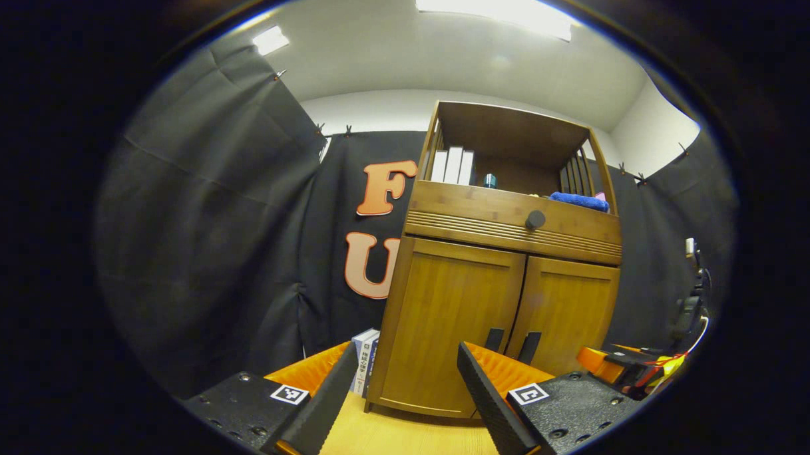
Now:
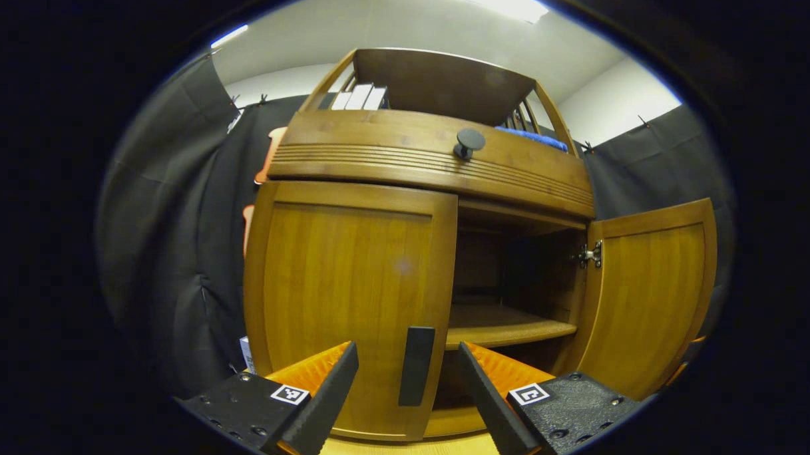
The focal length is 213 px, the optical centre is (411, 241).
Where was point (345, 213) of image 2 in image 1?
[460, 263]
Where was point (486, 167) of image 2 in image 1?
[545, 235]
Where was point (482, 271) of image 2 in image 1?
hidden
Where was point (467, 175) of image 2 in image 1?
[533, 241]
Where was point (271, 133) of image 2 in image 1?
[366, 168]
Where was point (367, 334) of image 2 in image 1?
[463, 335]
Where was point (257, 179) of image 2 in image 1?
[359, 211]
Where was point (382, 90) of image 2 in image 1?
[470, 155]
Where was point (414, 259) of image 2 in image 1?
[497, 292]
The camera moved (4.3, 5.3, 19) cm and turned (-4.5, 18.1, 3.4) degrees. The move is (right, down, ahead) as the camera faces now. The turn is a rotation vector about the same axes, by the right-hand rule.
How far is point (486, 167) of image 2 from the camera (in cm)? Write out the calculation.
Match in image 1: (545, 235)
Lens distortion: too large to triangulate
Depth by eye ≈ 26.5 cm
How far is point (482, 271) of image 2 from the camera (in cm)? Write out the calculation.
Match in image 1: hidden, so can't triangulate
Depth by eye ≈ 58.2 cm
